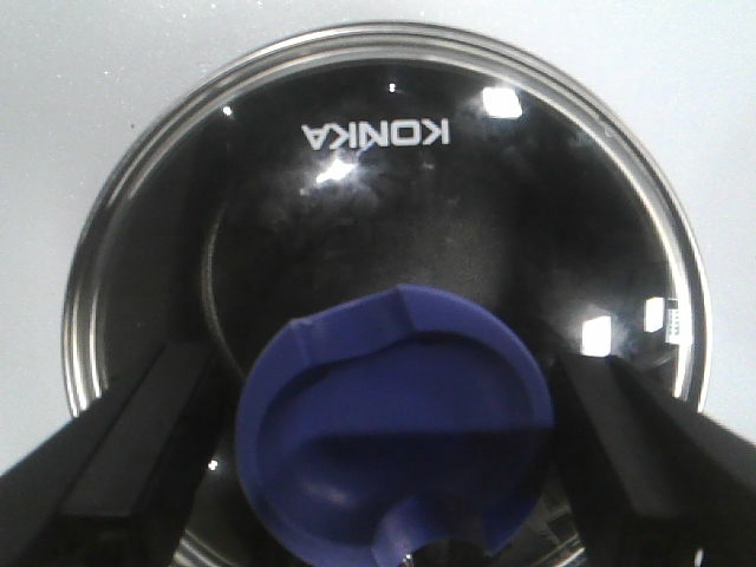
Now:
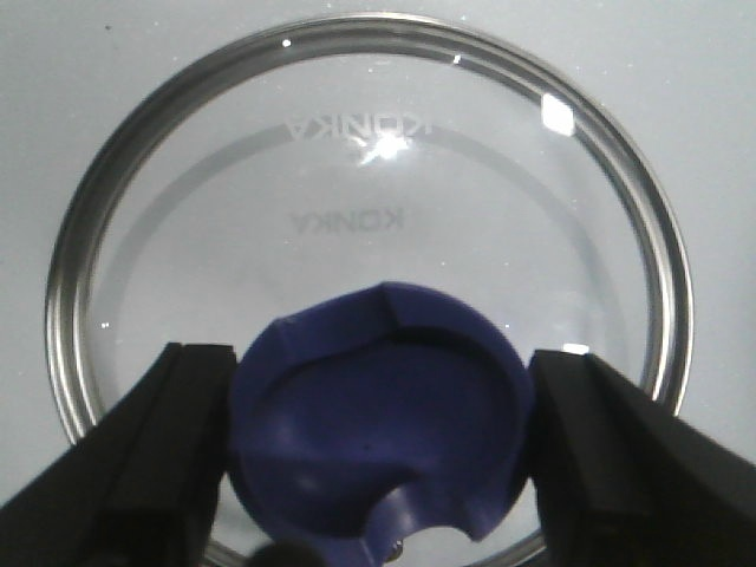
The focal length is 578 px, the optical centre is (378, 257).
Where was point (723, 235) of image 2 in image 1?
[34, 227]
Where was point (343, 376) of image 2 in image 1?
moved
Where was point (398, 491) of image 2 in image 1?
moved
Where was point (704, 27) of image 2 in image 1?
out of view
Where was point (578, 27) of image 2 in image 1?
out of view
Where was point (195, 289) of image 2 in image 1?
out of view
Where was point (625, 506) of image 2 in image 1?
on the gripper
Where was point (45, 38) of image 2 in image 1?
out of view
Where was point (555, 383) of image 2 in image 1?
on the gripper
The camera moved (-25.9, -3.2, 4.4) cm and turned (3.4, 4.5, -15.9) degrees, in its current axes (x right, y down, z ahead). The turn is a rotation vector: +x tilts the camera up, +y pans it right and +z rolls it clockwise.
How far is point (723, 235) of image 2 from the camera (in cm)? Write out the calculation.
Same point in image 1: (34, 227)
Lens distortion: small
Without the rotation = (34, 227) rotated by (-3.4, -4.5, 15.9) degrees = (-10, 157)
Disparity in x = -10 − 723 = -733 px
Pixels from centre = -10 − 378 = -388 px
Depth = (focal length × move right − pixels from centre × move ahead) / disparity = (578 × (-25.9) − (-388) × 4.4) / (-733) = (-14970.2 − (-1707.2)) / (-733) = -13263 / (-733) = 18.1 cm
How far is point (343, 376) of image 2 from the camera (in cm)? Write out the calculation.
Same point in image 1: it moved, so can't triangulate
Depth by eye ≈ 9.8 cm
